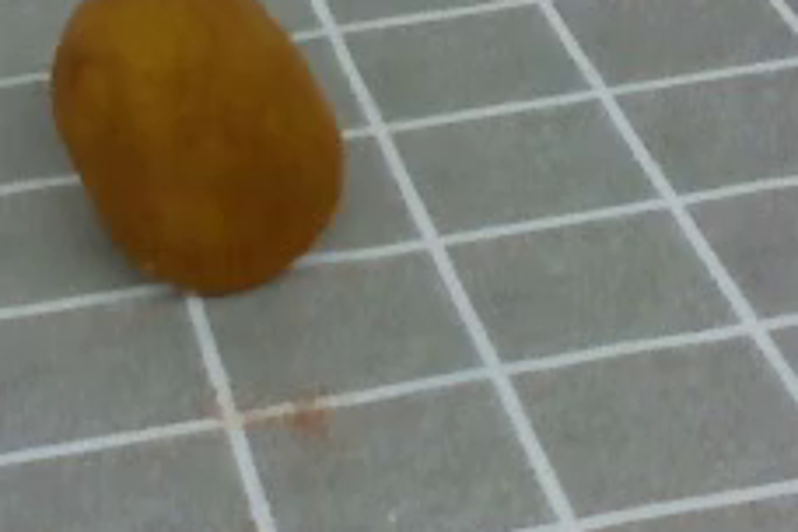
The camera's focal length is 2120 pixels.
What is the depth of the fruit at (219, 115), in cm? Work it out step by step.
True size: about 5.0 cm
Edges: (81, 185), (309, 70)
Apparent size = sqrt((309 - 81)^2 + (185 - 70)^2) = 255 px
Depth = focal length * true size / apparent size = 2120 * 5.0 / 255 = 41.6 cm
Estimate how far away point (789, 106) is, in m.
0.477
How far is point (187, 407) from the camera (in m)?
0.392
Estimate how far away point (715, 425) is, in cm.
39.6
